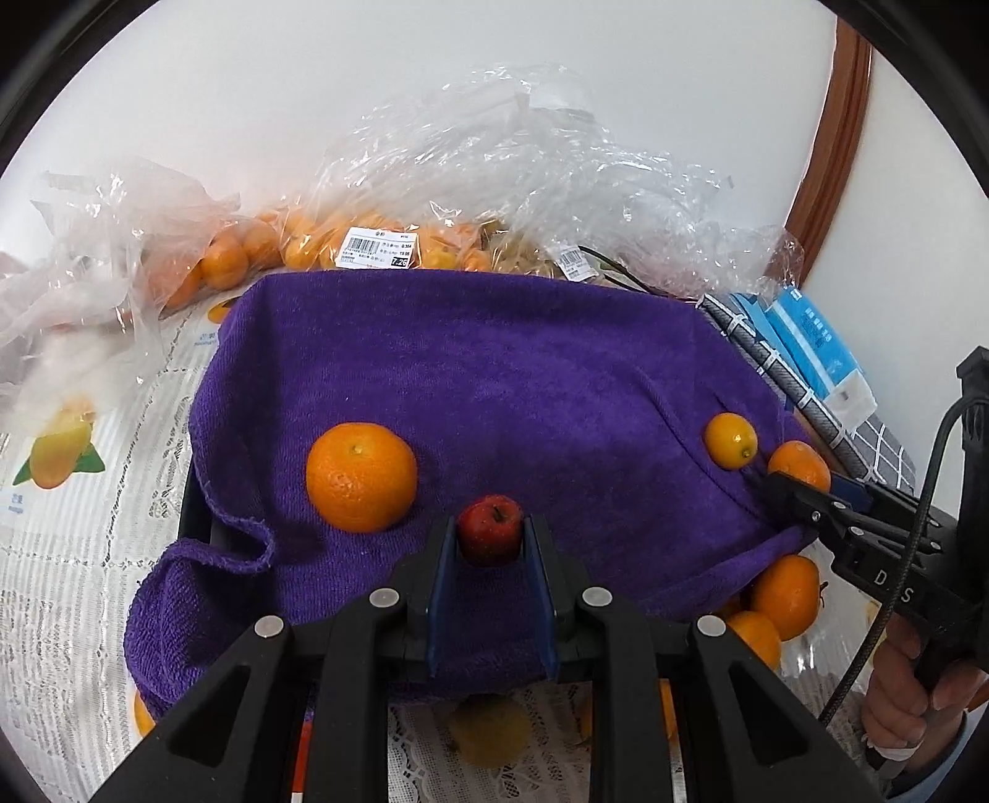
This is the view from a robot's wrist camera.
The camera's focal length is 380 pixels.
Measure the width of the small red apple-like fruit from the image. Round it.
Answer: My estimate is 2 cm.
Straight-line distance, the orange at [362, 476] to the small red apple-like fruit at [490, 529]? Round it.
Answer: Around 4 cm.
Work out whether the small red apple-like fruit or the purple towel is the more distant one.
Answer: The purple towel, it's more distant.
